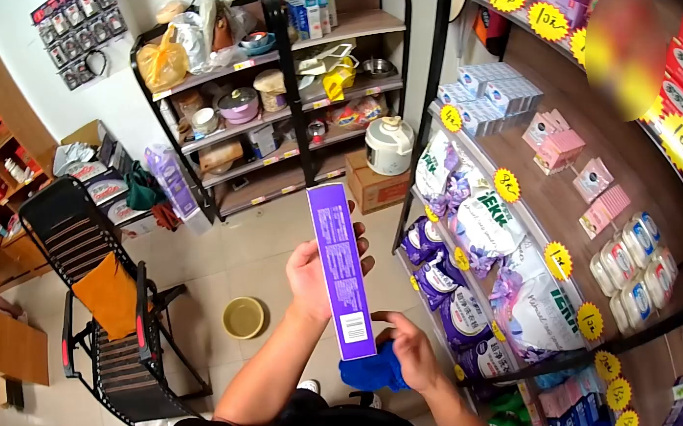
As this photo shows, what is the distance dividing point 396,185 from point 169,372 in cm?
180.6

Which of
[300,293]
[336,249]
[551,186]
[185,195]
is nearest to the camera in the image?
[336,249]

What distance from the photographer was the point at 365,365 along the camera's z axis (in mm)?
368

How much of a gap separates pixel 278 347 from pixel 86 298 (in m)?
1.371

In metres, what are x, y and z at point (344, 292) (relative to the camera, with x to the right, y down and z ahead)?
(0.005, 0.097, 0.357)

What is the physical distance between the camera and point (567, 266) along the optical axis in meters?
0.551

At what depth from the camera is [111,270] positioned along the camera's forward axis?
1.064 metres

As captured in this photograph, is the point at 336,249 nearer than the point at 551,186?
Yes

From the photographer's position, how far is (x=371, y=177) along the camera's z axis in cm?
182.2

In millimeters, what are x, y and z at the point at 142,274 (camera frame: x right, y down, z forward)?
(-952, 298, 1188)

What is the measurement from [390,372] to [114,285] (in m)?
1.316

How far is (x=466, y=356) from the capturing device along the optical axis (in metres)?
1.294

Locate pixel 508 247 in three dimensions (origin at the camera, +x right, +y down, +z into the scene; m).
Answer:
(0.545, 0.110, 0.859)

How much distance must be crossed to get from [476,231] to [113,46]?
1.796 metres

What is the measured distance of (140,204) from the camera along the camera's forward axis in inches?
59.38

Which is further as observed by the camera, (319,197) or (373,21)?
(373,21)

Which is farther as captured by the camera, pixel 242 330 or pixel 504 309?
pixel 242 330

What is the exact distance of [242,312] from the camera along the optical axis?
1566mm

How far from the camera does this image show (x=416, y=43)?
4.701ft

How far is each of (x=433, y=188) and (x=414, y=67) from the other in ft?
3.007

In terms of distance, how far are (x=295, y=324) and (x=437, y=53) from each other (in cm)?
80.3

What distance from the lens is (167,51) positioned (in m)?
1.028

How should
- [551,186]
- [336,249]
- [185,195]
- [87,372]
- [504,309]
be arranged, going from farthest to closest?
1. [185,195]
2. [87,372]
3. [504,309]
4. [551,186]
5. [336,249]
